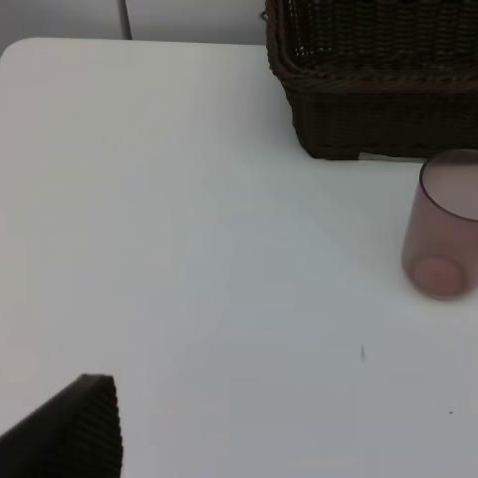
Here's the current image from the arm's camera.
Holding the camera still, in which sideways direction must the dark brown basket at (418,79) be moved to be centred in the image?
Left.
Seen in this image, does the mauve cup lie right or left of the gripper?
Right.
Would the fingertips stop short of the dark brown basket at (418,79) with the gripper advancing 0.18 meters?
Yes.
